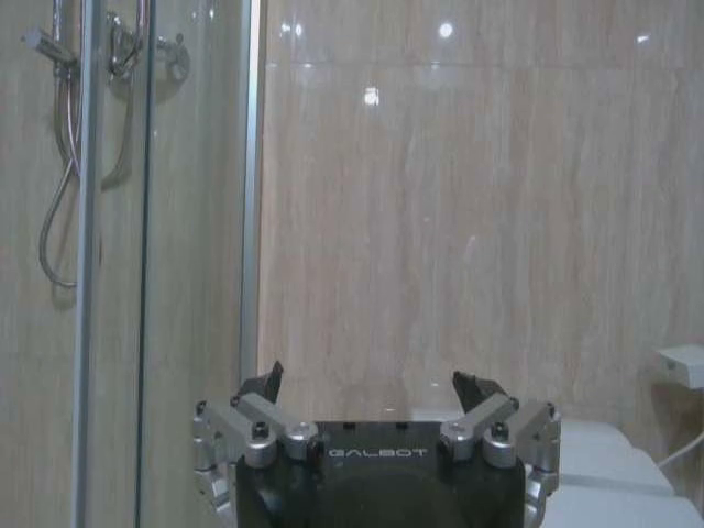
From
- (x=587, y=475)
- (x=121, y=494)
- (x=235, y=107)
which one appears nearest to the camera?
(x=121, y=494)

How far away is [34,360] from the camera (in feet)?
2.83

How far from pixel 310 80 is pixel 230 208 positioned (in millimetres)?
319

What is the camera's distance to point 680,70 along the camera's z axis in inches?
32.35

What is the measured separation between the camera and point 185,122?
582 mm

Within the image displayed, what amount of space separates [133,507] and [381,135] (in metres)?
0.72

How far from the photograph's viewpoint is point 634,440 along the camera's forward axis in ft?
2.64

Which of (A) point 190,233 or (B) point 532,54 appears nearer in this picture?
(A) point 190,233

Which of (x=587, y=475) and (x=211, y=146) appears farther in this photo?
(x=211, y=146)

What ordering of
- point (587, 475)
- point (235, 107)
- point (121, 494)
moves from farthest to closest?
point (235, 107) > point (587, 475) > point (121, 494)

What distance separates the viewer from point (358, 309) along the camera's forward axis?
0.85 metres

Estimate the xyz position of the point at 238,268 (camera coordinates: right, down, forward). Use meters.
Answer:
(-0.264, 0.000, 0.809)

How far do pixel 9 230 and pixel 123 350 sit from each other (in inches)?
29.53

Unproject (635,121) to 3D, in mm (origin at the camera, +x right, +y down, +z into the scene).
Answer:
(670, -263, 830)

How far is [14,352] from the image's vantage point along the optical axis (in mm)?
870

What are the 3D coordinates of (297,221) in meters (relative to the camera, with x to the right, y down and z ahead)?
(-0.138, -0.087, 0.869)

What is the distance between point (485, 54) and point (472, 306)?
0.46m

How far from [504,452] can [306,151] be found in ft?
2.66

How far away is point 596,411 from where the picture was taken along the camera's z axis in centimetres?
81.4

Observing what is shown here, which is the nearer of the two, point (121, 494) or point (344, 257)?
point (121, 494)

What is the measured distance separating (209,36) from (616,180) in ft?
3.07

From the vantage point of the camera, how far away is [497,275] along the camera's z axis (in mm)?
838

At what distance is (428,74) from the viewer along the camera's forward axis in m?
0.87
